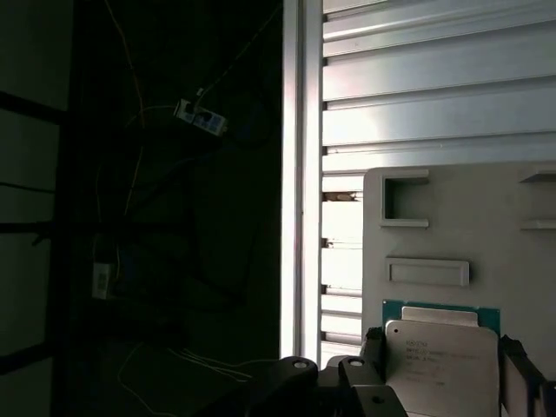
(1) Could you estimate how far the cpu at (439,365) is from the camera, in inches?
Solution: 5.5
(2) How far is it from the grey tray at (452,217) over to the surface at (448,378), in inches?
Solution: 5.0
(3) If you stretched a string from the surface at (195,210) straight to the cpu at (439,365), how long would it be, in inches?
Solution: 45.4
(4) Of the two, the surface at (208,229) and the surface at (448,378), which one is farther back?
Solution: surface at (208,229)
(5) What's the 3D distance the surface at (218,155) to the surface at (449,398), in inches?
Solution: 44.5
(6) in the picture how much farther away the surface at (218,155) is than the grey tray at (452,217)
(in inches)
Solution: 38.0
